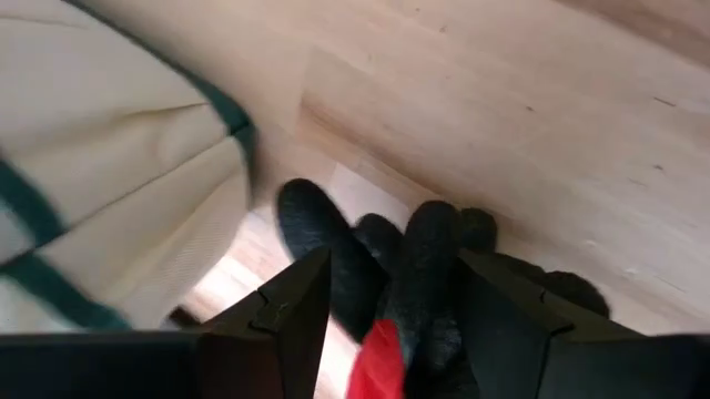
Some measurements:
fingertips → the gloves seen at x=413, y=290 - 1.1 centimetres
